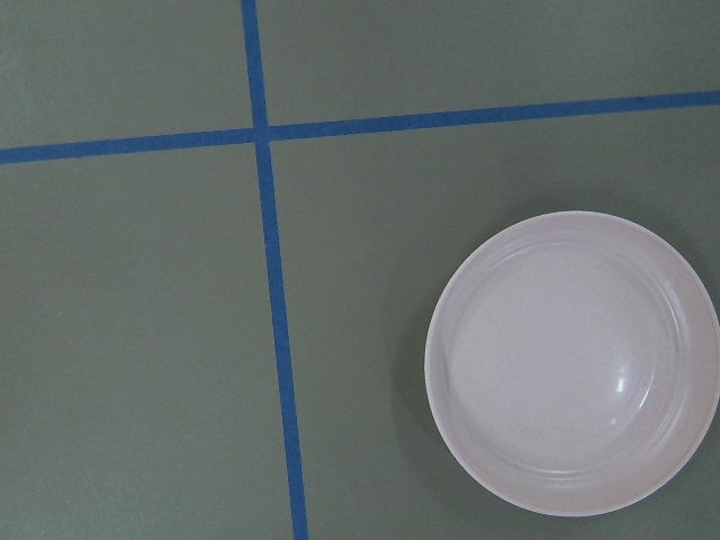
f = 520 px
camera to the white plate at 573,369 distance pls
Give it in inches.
14.4
